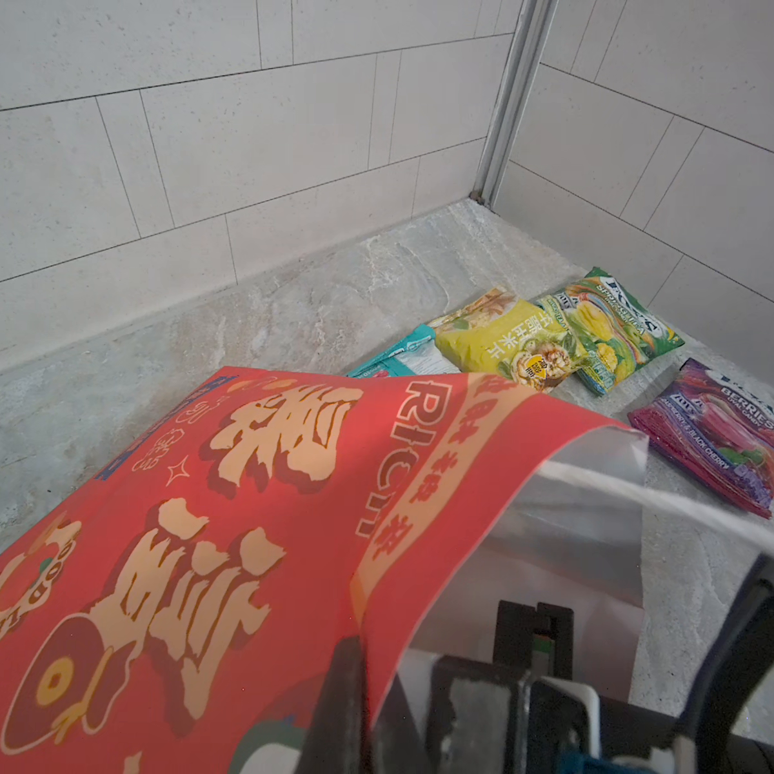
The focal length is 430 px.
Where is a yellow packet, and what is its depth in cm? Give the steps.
Pixel: (502, 337)
Edges: (460, 309), (559, 382)
Size in the image = √((559 - 460)² + (382 - 309)²) = 123 px
Real size ≈ 13.3 cm
Distance from the camera = focal length · real size / size in the image = 430 · 13.3 / 123 = 46.5 cm
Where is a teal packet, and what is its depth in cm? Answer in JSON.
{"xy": [411, 358], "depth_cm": 44.8}
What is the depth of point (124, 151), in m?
0.40
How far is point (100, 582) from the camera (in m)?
0.16
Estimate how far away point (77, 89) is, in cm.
35.6
